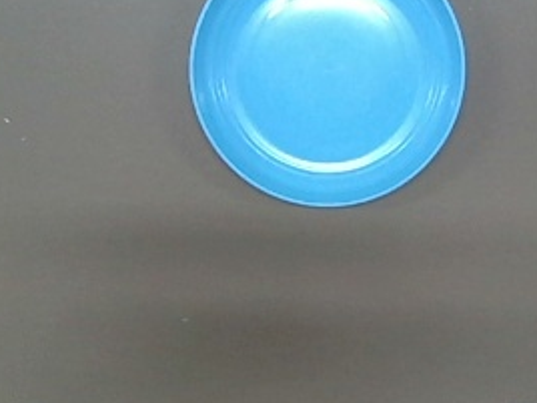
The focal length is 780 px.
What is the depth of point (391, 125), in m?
0.578
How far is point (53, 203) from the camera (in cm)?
58.7
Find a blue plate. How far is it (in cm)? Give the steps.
Location: (327, 47)
Edge pixels: (191, 69), (463, 69)
Span in the image = 463 - 191 = 272 px
Real span ≈ 19.6 cm
Depth = focal length · real span / span in the image = 780 · 19.6 / 272 = 56.2 cm
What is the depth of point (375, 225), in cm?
59.6
